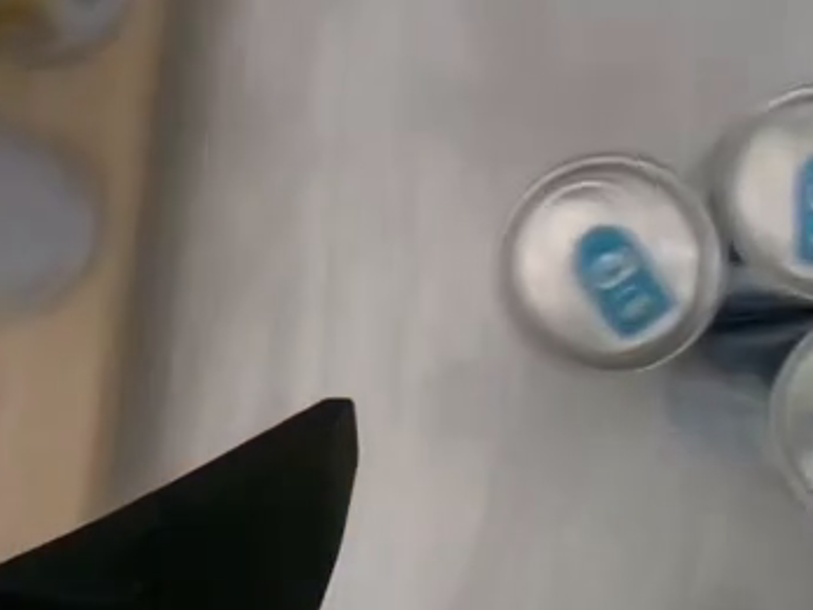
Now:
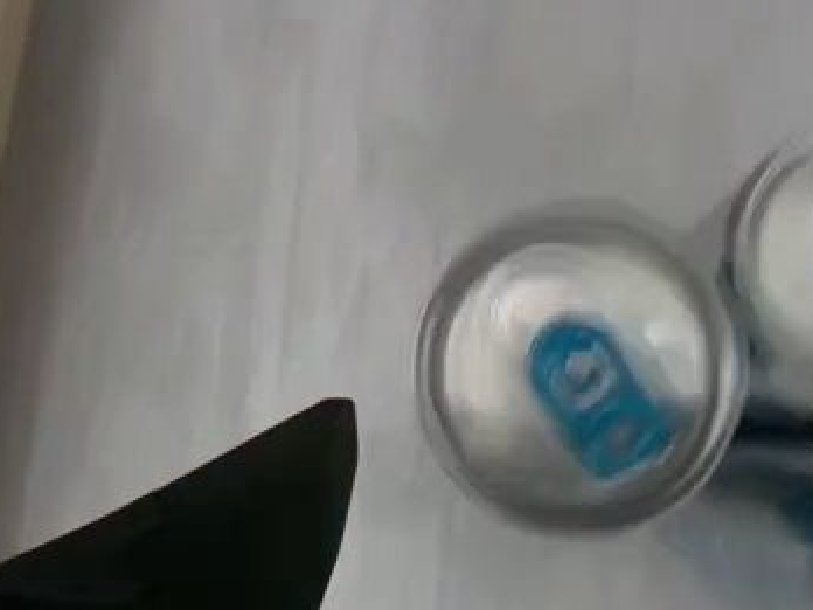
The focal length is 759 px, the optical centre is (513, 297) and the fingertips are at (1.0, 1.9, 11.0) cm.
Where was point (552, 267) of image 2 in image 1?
[589, 197]
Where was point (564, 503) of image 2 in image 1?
[595, 351]
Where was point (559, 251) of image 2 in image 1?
[594, 186]
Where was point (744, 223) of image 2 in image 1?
[727, 163]
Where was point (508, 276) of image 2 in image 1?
[557, 203]
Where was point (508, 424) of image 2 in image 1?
[557, 298]
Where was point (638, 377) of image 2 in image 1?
[651, 270]
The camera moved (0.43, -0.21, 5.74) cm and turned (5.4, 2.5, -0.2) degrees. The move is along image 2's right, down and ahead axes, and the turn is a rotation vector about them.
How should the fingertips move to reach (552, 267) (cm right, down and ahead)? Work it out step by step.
In image 1: (589, 197)
Lens distortion: small
Corrected for the turn = (589, 197) rotated by (-5.4, -2.5, 0.2) degrees = (555, 270)
Parallax in x = 555 - 552 = 3 px, too small to triangulate
Estimated depth ~ 12.7 cm
Right of the camera = (x - centre x) * depth / focal length = (552 - 513) * 12.7 / 759 = 0.7 cm
Down from the camera = (y - centre y) * depth / focal length = (267 - 297) * 12.7 / 759 = -0.5 cm
From the fingertips = (right, down, depth) - fingertips = (0.7, -0.5, 12.7) - (1.0, 1.9, 11.0) = (-0.3, -2.4, 1.7) cm
Would closing now pinch that exact spot? no
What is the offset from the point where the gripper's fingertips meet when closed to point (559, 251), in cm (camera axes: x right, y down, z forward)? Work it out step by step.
In image 1: (594, 186)
Lens distortion: small
Corrected for the turn = (594, 186) rotated by (-5.4, -2.5, 0.2) degrees = (560, 259)
Parallax in y = 259 - 251 = 8 px, too small to triangulate
Estimated depth ~ 12.8 cm
Right of the camera = (x - centre x) * depth / focal length = (559 - 513) * 12.8 / 759 = 0.8 cm
Down from the camera = (y - centre y) * depth / focal length = (251 - 297) * 12.8 / 759 = -0.8 cm
From the fingertips = (right, down, depth) - fingertips = (0.8, -0.8, 12.8) - (1.0, 1.9, 11.0) = (-0.2, -2.7, 1.8) cm
Would closing now pinch that exact spot? no
